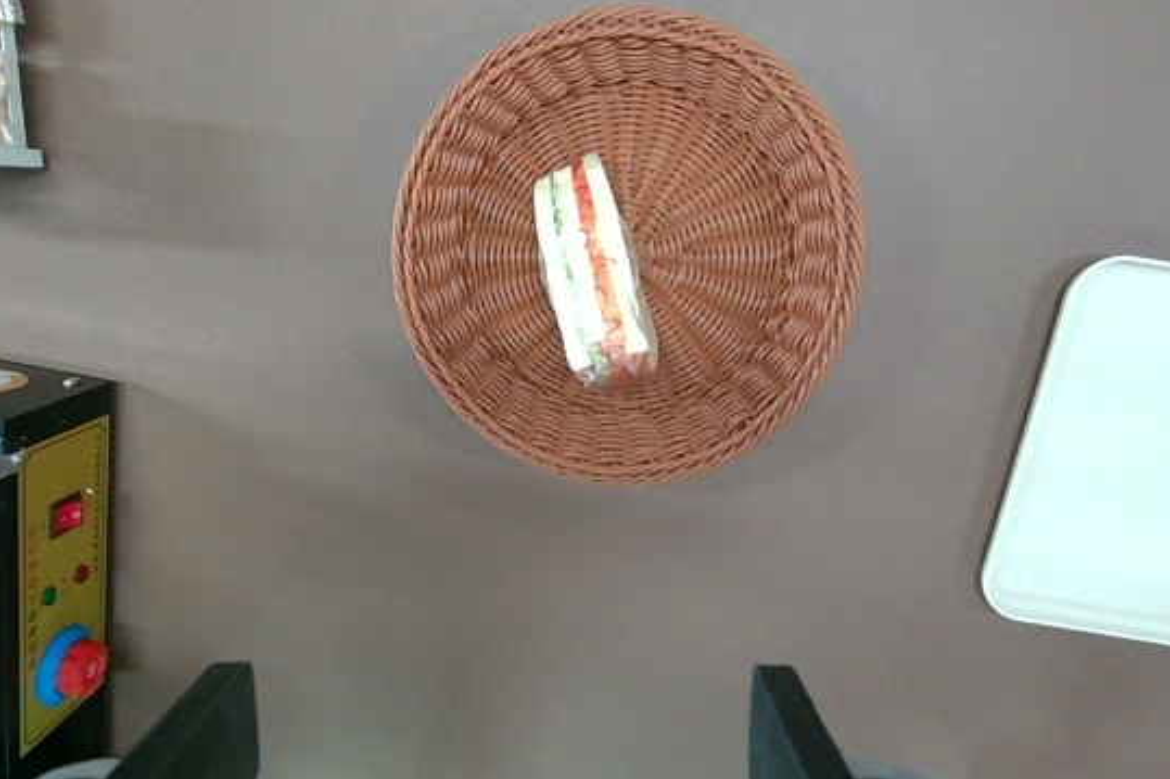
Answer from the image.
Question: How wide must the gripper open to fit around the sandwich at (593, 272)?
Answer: 51 mm

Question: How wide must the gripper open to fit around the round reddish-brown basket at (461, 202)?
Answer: 290 mm

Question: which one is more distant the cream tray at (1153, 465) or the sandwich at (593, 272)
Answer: the cream tray

